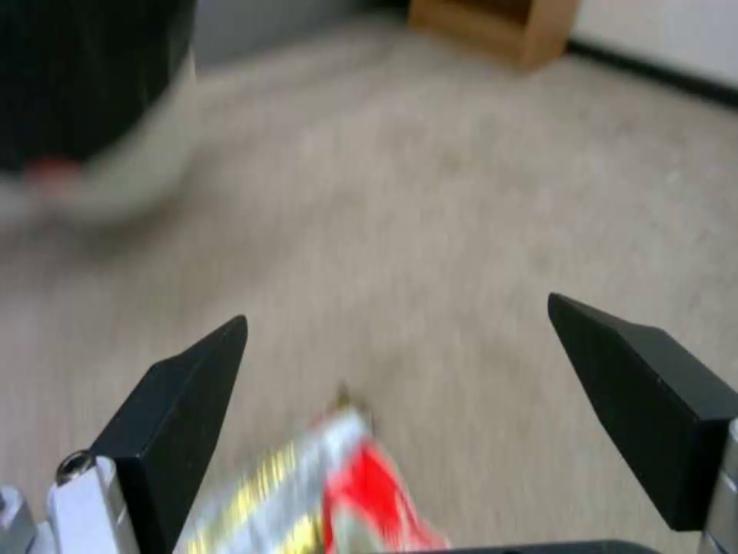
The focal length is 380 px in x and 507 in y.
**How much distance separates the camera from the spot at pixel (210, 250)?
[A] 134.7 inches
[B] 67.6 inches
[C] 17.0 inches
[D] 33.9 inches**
C

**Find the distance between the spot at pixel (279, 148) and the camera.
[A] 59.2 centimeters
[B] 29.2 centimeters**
A

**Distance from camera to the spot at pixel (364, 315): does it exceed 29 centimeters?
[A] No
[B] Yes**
B

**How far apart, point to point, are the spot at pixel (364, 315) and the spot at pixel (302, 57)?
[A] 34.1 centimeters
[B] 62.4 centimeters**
B

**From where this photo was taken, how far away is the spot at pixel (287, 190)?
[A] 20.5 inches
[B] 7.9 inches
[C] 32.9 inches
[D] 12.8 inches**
A

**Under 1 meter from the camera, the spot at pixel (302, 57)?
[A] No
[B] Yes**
B

